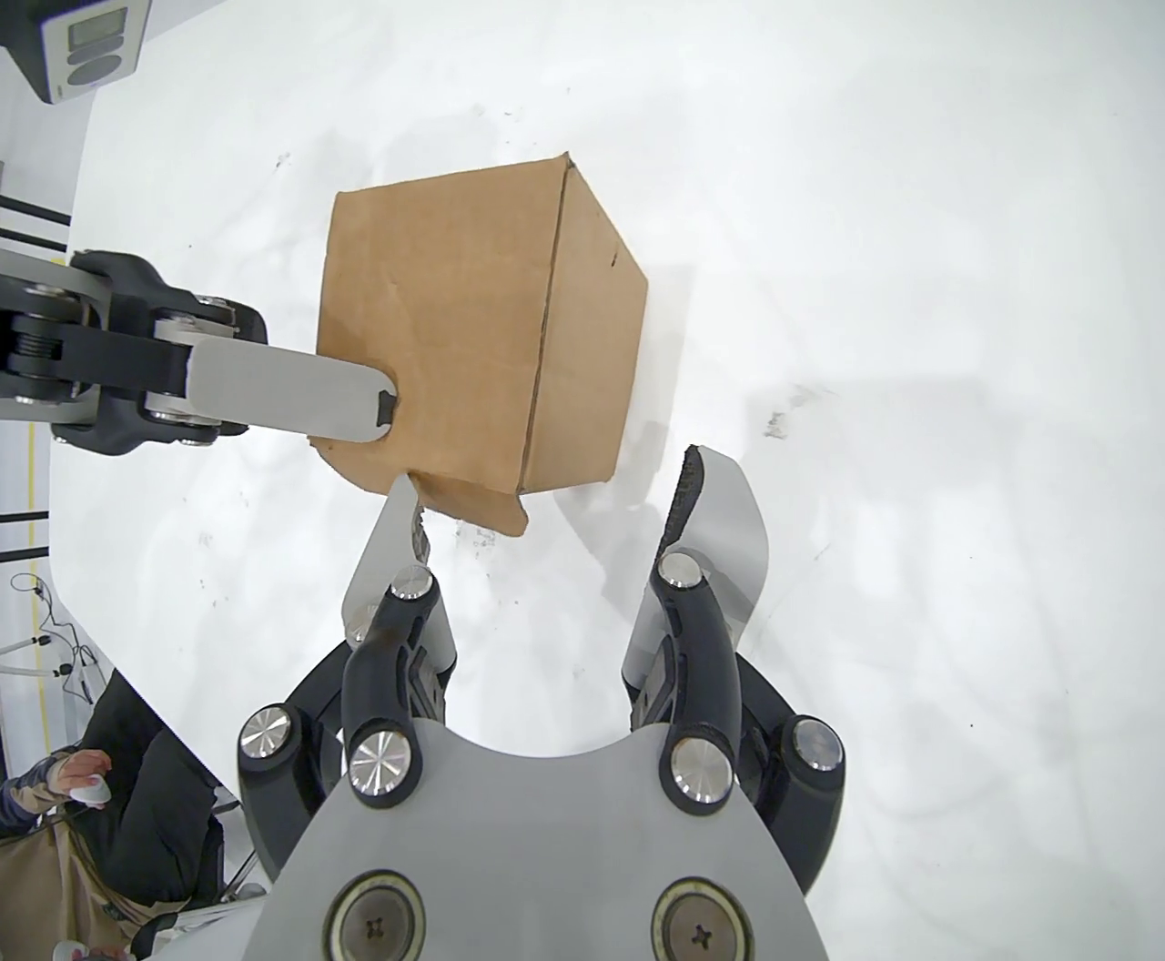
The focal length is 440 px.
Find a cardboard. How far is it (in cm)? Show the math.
Pixel: (495, 291)
Opposite edges: (460, 518), (497, 167)
Apparent size = √((497 - 460)² + (518 - 167)²) = 353 px
True size ≈ 9.2 cm
Distance = focal length × true size / apparent size = 440 × 9.2 / 353 = 11.5 cm
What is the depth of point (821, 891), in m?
0.15
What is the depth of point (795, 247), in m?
0.14
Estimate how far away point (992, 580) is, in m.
0.12
